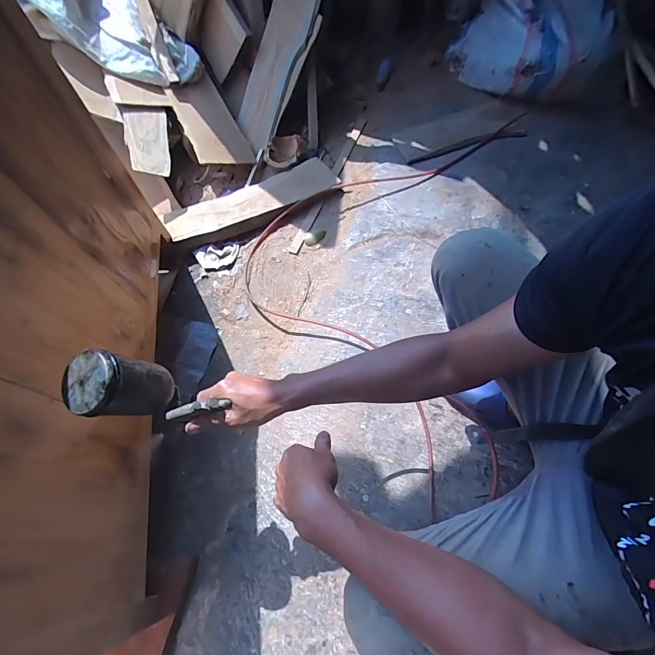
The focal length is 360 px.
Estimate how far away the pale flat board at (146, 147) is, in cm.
107.4
